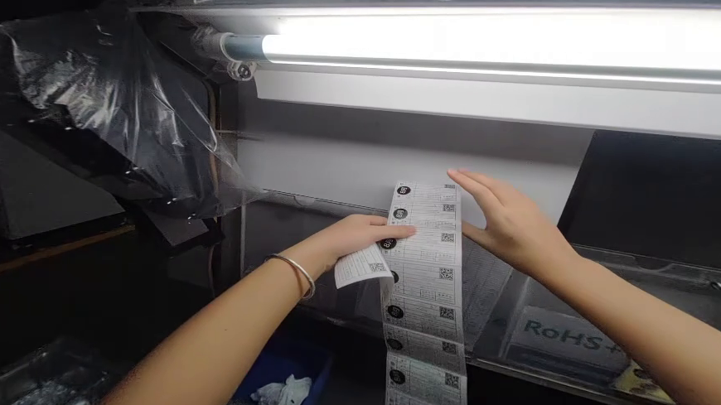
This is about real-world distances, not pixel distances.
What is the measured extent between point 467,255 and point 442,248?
152 millimetres

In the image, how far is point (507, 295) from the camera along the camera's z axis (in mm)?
435

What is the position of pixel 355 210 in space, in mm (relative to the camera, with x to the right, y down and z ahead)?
(-8, 16, 456)

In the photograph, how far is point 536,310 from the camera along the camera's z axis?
1.430 feet

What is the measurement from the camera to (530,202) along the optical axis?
0.899 feet

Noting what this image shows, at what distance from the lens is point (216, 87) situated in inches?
15.22

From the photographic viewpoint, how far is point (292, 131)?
431mm

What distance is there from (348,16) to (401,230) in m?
0.273

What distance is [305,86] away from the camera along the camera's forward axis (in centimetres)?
26.3

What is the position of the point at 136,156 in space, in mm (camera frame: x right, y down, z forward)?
(-214, -59, 257)

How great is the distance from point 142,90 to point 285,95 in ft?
0.422

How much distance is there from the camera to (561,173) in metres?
0.354

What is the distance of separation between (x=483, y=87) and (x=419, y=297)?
0.305 meters

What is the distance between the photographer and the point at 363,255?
290 millimetres

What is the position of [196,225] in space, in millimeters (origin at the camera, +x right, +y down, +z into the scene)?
(-256, 45, 444)

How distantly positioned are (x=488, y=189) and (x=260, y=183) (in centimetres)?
38.4

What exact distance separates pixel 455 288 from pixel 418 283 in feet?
0.126

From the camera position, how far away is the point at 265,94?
281 mm
